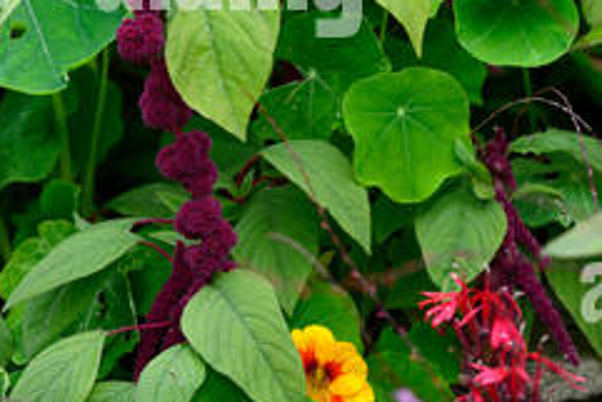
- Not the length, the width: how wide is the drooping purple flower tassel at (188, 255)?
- 2.5 cm.
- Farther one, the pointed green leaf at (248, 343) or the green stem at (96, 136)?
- The green stem.
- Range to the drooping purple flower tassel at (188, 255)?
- 92.4 cm.
